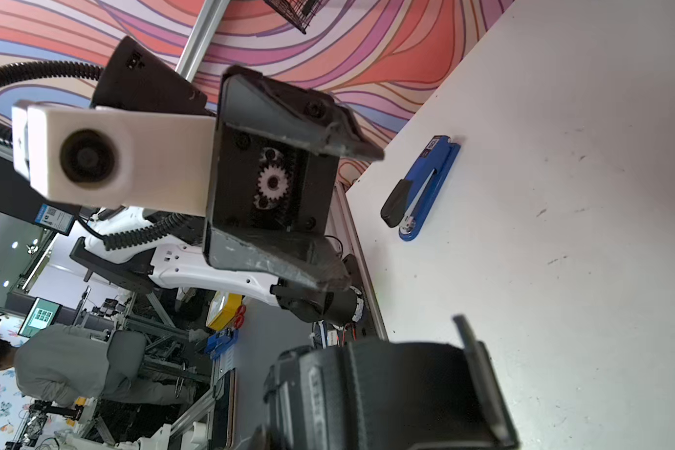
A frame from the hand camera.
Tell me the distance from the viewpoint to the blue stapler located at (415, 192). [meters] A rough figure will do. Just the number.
0.49
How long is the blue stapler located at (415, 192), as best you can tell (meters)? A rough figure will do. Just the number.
0.15
